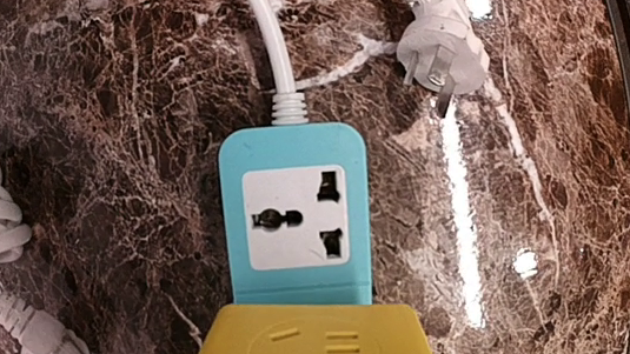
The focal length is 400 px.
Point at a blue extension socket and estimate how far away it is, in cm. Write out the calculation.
Pixel: (294, 187)
Edges: (225, 219), (369, 212)
Apparent size = sqrt((369 - 225)^2 + (219 - 212)^2) = 144 px
Physical size ≈ 4.8 cm
Depth = focal length * physical size / apparent size = 400 * 4.8 / 144 = 13.3 cm
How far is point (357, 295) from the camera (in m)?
0.14
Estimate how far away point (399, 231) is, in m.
0.17
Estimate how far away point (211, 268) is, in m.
0.17
